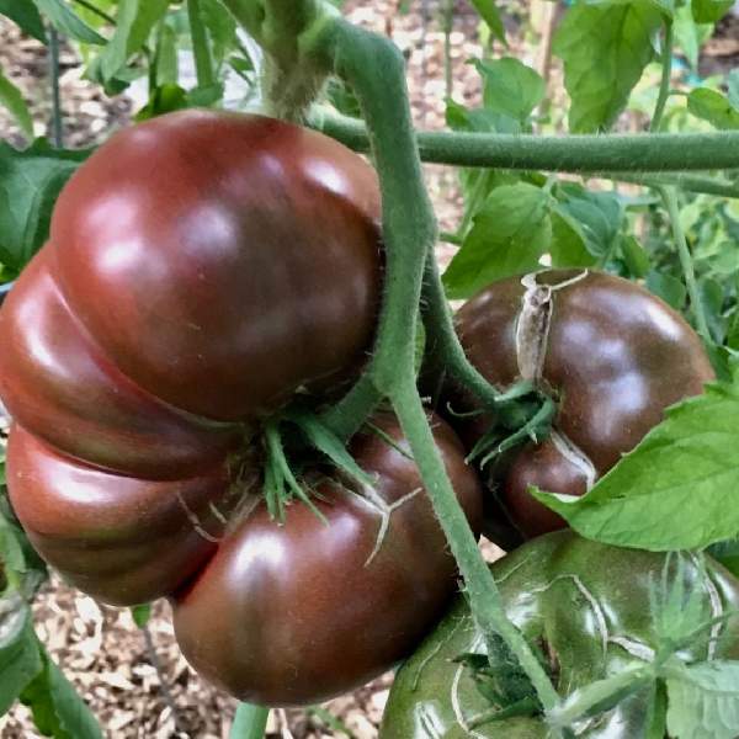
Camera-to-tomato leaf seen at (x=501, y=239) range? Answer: around 537 millimeters
